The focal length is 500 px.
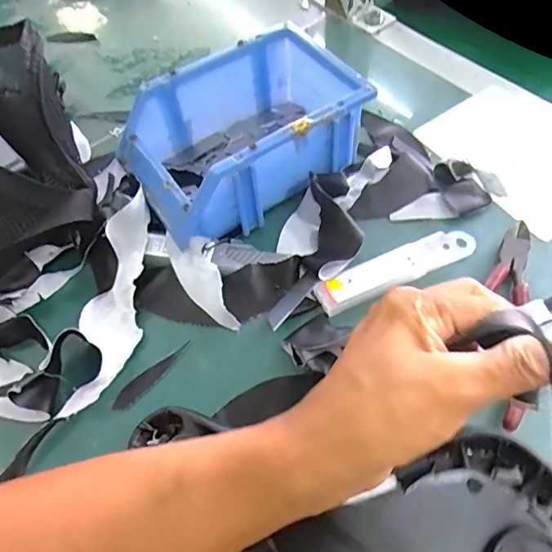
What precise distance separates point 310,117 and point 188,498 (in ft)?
0.85

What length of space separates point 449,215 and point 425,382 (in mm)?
235

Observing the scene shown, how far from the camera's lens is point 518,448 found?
0.23 metres

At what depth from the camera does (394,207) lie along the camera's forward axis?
0.40m

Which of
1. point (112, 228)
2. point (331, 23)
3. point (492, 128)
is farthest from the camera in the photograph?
point (331, 23)

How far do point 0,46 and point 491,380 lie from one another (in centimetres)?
55.1

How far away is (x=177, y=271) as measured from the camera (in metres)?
0.37

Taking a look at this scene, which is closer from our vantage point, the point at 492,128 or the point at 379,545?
the point at 379,545

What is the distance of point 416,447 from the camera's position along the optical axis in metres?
0.19

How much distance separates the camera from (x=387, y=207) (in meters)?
0.40

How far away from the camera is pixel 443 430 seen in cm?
18.8

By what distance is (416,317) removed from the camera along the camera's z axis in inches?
8.16

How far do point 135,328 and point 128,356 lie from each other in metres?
0.02

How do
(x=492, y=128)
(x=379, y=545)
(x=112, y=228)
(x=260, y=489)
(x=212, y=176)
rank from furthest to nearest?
(x=492, y=128), (x=112, y=228), (x=212, y=176), (x=379, y=545), (x=260, y=489)

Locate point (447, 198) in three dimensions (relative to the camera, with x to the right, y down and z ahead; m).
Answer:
(0.136, -0.062, 0.394)

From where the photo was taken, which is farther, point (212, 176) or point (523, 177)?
point (523, 177)

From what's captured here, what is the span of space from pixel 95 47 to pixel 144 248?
32.8 centimetres

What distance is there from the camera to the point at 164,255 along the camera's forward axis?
378mm

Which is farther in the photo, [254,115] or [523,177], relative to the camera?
[254,115]

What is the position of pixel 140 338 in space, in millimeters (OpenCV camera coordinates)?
(-96, 44, 352)

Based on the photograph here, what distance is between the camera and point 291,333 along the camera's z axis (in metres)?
0.34

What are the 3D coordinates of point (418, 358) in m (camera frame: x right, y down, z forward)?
(0.056, 0.032, 0.195)

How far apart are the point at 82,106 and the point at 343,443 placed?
0.45 meters
